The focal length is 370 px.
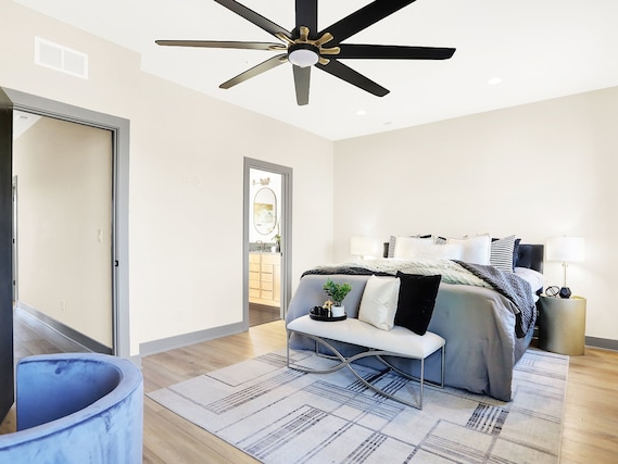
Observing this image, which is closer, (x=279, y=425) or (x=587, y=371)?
(x=279, y=425)

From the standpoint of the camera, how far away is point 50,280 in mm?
4511

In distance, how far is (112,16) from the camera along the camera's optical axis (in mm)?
2643

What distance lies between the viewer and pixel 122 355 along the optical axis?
10.5 feet

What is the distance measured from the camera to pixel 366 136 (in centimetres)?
577

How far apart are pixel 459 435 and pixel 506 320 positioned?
0.87 meters

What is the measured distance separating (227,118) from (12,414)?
11.0 feet

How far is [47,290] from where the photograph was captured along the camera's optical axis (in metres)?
4.60

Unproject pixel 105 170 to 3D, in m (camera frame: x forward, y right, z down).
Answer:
(3.43, -1.93, -0.59)

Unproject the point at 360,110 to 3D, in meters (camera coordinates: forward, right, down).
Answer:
(4.62, 0.64, -1.53)

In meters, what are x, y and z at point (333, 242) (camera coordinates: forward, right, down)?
(6.16, 0.41, 0.18)

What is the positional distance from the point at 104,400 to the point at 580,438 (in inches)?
99.7

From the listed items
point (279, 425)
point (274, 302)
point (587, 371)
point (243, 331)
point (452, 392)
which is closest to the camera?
point (279, 425)

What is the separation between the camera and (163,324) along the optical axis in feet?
12.0

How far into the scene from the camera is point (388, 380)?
292 centimetres

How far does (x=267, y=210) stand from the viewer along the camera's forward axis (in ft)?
22.0

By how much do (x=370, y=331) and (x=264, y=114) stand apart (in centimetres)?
327

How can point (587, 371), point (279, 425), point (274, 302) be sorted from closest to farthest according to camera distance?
point (279, 425), point (587, 371), point (274, 302)

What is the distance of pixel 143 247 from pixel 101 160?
94 centimetres

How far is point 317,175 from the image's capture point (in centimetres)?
582

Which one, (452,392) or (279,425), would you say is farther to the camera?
(452,392)

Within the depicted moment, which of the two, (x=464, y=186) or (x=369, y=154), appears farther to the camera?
(x=369, y=154)

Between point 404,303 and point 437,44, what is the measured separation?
210cm
